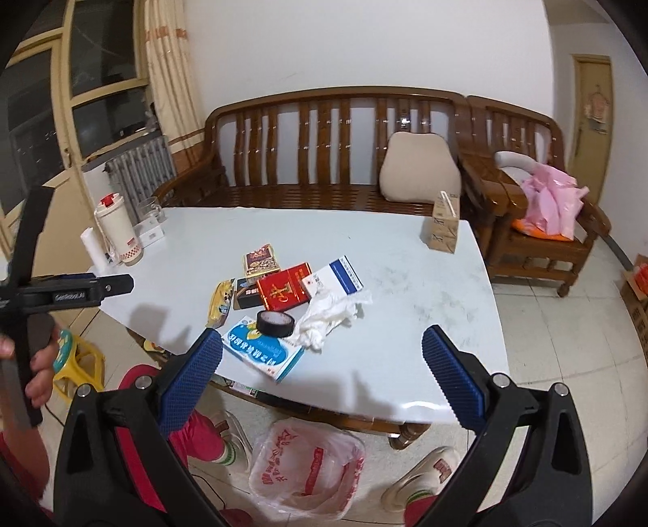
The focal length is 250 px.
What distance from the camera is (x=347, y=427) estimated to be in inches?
19.87

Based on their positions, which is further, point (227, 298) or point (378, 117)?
point (378, 117)

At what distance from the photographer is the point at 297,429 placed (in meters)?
0.478

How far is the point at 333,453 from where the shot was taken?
49.8 cm

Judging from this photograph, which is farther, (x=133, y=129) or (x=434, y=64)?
(x=133, y=129)

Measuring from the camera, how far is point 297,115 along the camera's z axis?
52.43 inches

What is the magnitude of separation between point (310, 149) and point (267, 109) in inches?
15.94

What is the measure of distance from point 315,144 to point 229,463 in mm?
1532

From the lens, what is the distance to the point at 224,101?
1.352 m

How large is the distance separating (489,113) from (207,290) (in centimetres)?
153.6

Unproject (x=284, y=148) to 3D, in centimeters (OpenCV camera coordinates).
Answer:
(-25.4, -70.1, 145.0)

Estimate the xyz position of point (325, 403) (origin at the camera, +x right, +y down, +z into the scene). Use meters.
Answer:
(0.001, 0.169, 0.261)

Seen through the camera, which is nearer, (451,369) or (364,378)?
(451,369)

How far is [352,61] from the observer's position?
1070mm

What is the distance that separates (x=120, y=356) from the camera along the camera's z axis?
85.0 centimetres

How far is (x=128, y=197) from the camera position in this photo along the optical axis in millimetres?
1027

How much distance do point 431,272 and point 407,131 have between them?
1.087 m

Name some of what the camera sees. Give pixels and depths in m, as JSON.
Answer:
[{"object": "brown carton", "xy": [444, 223], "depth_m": 0.421}, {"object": "white-and-red plastic bag", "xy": [306, 470], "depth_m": 0.505}, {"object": "crumpled white tissue", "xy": [328, 316], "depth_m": 0.302}, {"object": "red box", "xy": [284, 293], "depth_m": 0.369}, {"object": "black tape roll", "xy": [276, 323], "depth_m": 0.315}, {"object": "yellow wrapper", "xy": [221, 304], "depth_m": 0.377}]
